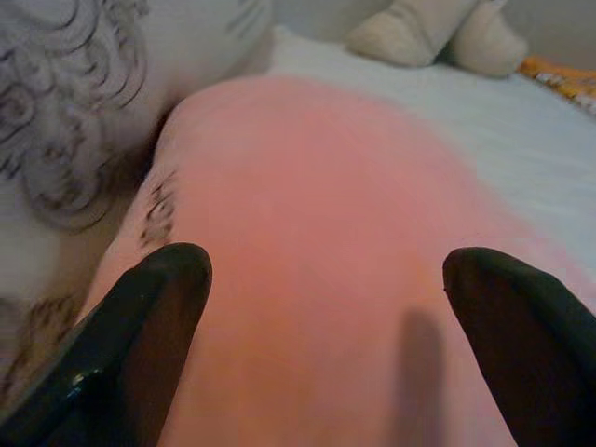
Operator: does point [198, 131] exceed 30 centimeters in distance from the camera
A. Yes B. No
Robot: B.
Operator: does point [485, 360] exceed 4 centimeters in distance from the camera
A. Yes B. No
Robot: A.
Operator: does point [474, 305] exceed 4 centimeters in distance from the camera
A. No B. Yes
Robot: B.
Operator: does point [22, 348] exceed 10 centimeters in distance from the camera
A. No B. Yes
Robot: B.
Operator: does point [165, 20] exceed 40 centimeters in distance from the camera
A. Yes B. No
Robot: B.
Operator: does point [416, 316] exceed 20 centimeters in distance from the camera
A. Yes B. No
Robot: B.
